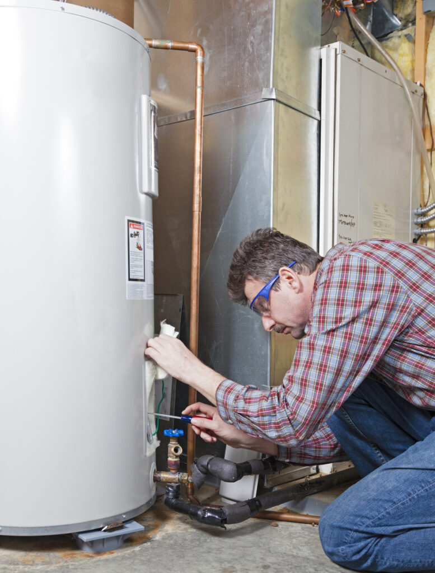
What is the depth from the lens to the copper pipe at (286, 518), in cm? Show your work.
Opposite edges: (257, 513), (319, 521)
Physical size across the view ~ 19.2 cm
Size in the image = sqrt((319 - 257)**2 + (521 - 513)**2) = 63 px
Focal length ~ 580 px
Depth = focal length * physical size / size in the image = 580 * 19.2 / 63 = 176.8 cm
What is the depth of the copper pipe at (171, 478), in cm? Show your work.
Opposite edges: (153, 476), (188, 478)
Physical size across the view ~ 10.6 cm
Size in the image = sqrt((188 - 153)**2 + (478 - 476)**2) = 35 px
Depth = focal length * physical size / size in the image = 580 * 10.6 / 35 = 175.7 cm
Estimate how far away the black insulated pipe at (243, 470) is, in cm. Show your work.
Opposite edges: (193, 482), (287, 464)
Physical size across the view ~ 28.8 cm
Size in the image = sqrt((287 - 193)**2 + (482 - 464)**2) = 96 px
Depth = focal length * physical size / size in the image = 580 * 28.8 / 96 = 174.0 cm
